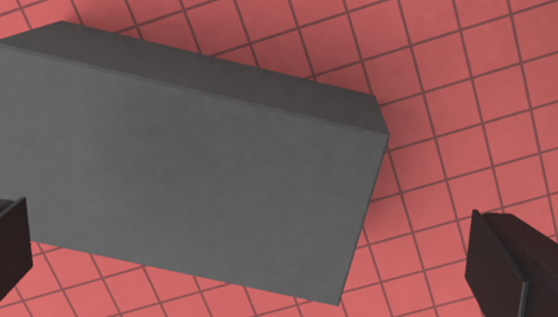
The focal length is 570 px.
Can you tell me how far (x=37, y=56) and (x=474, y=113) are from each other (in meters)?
0.132

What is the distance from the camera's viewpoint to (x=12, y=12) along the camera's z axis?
18.4 cm

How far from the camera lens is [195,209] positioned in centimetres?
15.7

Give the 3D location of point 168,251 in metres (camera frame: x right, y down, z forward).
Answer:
(-0.031, 0.026, 0.163)

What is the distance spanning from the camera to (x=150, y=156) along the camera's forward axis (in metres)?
0.153

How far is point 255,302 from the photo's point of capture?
0.218 m

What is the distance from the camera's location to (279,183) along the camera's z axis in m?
0.153

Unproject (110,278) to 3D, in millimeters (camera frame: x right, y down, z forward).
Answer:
(-62, 44, 217)

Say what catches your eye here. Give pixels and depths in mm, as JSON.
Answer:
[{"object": "box", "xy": [182, 159], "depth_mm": 152}]

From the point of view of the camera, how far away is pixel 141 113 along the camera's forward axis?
0.487 ft

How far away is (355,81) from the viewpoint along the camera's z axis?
185 mm

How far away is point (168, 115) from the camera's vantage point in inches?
5.83
